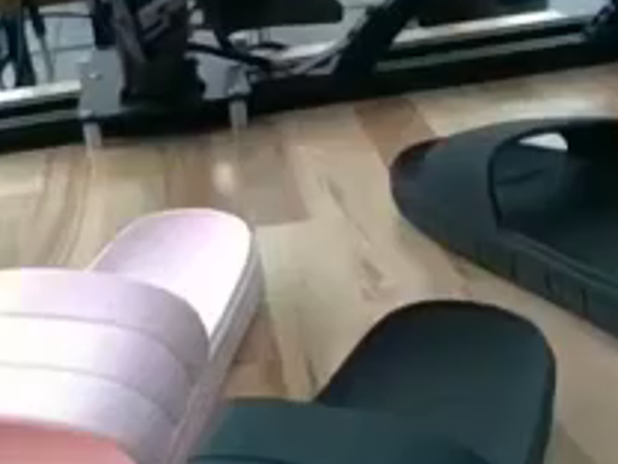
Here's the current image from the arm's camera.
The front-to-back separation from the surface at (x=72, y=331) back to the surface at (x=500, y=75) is 42 cm.
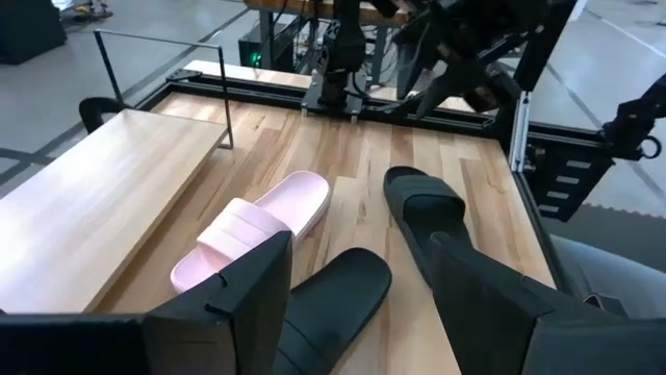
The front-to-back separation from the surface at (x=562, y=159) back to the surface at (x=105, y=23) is 279 cm.
